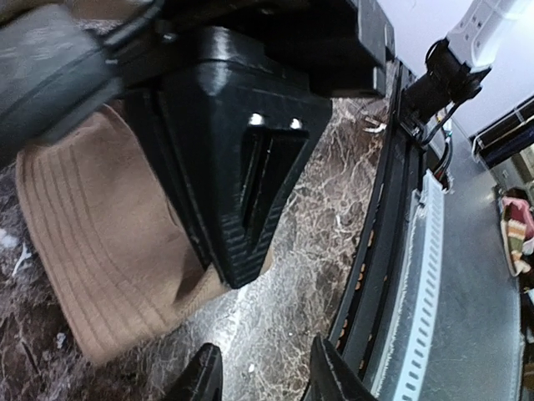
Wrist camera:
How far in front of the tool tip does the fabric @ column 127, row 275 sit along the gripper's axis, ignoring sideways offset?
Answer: The remaining forward travel before the fingers are even with the fabric @ column 127, row 275 is 31 millimetres.
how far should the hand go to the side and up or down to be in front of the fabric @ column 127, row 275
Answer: For a straight-on approach to the fabric @ column 127, row 275, shift the end effector 61 millimetres left and 7 millimetres up.
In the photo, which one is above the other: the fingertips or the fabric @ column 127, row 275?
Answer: The fabric @ column 127, row 275 appears above the fingertips in the photo.
